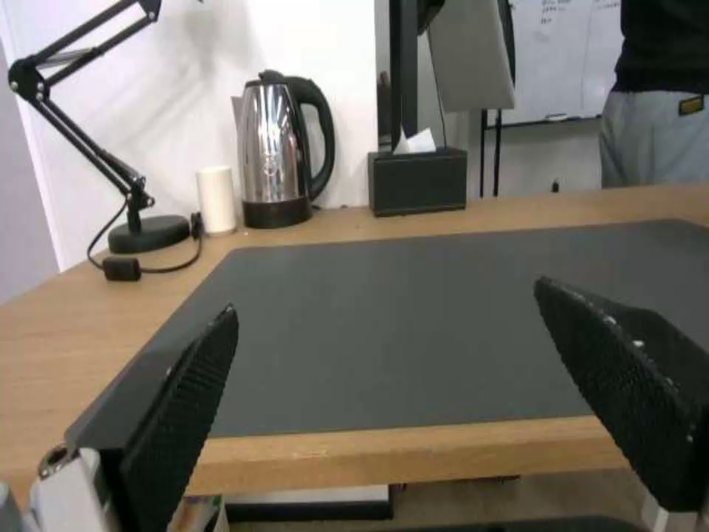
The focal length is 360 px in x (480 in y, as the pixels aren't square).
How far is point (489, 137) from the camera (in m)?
2.36
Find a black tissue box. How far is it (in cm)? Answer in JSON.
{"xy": [410, 183], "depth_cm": 71.8}
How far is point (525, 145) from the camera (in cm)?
254.8
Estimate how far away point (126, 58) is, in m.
0.75
